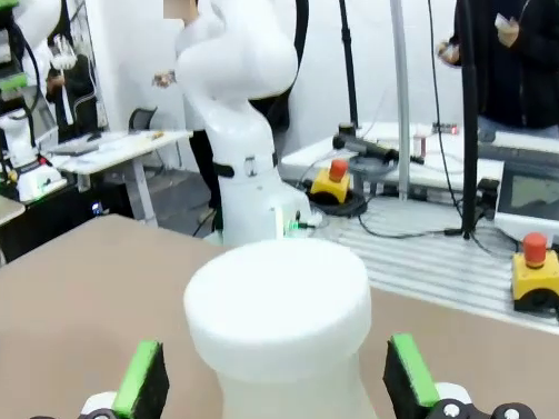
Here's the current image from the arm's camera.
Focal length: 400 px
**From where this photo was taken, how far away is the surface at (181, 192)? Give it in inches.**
Seen from the camera, the surface at (181, 192) lies at a depth of 140.0 inches.

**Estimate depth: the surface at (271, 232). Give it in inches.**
Measured from the camera, the surface at (271, 232) is 28.1 inches away.

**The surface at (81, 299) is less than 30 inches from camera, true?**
Yes

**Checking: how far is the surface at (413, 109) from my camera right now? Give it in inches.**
From where the picture was taken, the surface at (413, 109) is about 99.6 inches away.

